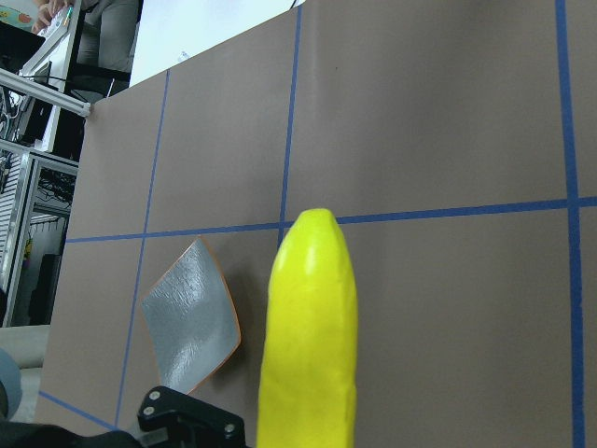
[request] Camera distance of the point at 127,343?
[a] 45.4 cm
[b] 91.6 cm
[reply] b
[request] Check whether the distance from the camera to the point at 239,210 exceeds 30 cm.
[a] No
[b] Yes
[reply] b
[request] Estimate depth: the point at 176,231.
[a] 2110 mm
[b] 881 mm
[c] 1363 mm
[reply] b
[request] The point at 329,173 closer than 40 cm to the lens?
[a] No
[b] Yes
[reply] a
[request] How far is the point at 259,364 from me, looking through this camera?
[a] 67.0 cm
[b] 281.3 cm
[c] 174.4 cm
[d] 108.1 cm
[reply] a
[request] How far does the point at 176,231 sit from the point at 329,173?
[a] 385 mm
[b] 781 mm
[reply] a
